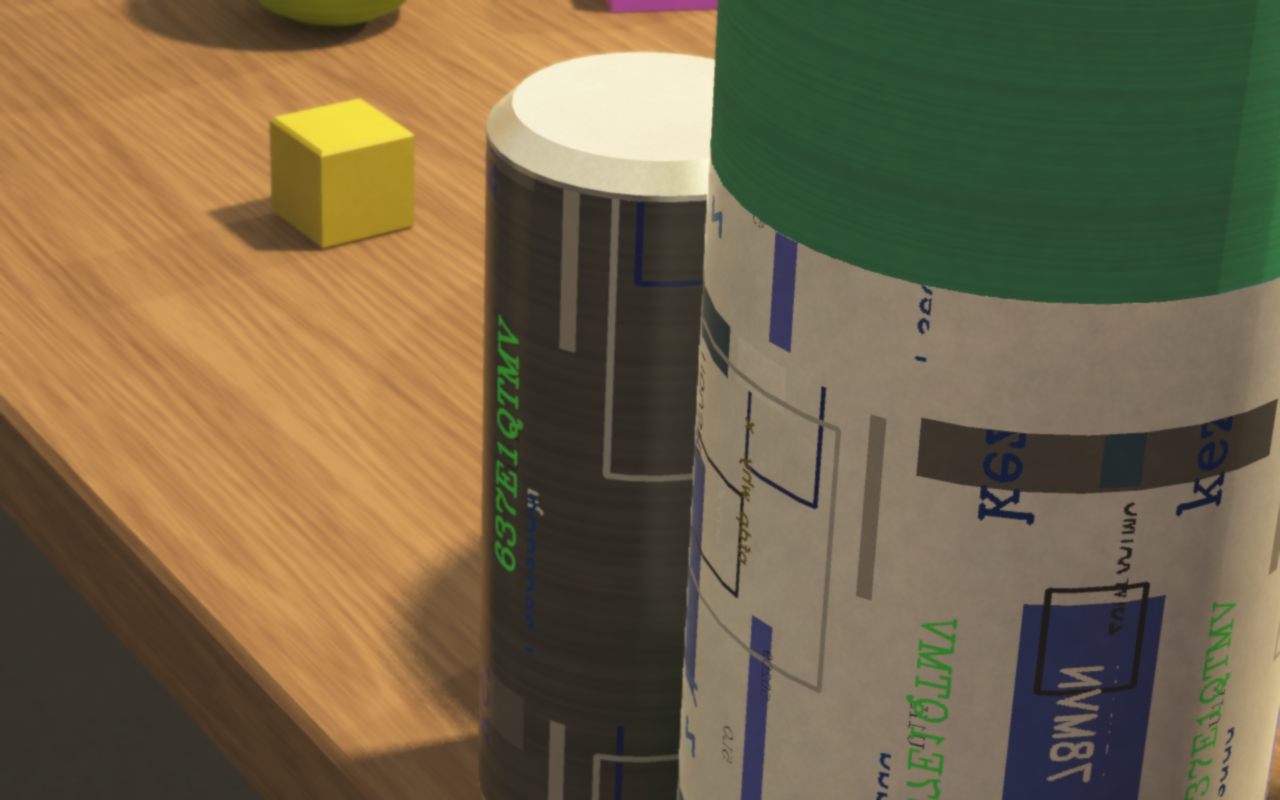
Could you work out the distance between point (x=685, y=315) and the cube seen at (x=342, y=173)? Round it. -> 0.28 meters
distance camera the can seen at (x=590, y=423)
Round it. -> 0.48 meters
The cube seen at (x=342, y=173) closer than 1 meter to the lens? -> Yes
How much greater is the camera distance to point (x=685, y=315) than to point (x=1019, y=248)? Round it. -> 0.10 meters
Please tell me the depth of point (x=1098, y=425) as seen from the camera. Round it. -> 0.38 meters
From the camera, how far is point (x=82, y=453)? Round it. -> 0.65 meters
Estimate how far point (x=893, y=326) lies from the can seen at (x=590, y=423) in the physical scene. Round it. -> 0.11 meters
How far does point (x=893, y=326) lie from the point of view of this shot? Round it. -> 0.38 meters
